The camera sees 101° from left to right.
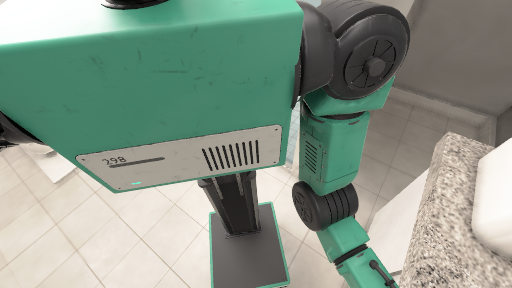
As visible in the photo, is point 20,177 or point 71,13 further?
point 20,177

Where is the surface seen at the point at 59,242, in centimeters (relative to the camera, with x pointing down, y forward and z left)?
(67.2, 144.5, 134.1)

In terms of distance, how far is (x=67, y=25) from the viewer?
0.15 meters

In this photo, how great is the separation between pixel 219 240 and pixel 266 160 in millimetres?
1050

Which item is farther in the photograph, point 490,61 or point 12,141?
point 490,61

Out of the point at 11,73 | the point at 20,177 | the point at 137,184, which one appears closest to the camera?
the point at 11,73

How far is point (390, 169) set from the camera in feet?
5.49

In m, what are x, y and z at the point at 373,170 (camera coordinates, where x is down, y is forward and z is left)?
(0.210, 1.674, -0.929)

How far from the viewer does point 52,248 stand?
1423 mm

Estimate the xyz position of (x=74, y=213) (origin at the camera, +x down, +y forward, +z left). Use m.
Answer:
(0.514, 1.566, 1.343)

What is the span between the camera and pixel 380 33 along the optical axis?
0.19 m

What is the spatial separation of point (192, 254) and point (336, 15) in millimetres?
1511

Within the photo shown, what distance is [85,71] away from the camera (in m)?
0.16

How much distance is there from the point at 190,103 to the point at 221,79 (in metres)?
0.04

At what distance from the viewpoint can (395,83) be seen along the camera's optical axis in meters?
2.09

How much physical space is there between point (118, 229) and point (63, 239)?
36.8 cm

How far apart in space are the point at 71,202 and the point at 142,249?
29.30 inches

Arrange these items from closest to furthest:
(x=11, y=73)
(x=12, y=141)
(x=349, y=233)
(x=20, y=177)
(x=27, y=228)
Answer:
(x=11, y=73) → (x=12, y=141) → (x=349, y=233) → (x=27, y=228) → (x=20, y=177)

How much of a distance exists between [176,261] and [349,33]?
5.074ft

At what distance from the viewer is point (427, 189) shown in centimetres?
71.6

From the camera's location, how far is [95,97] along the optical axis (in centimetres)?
17.4

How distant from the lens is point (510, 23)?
141.1cm

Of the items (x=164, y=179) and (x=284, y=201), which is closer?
(x=164, y=179)
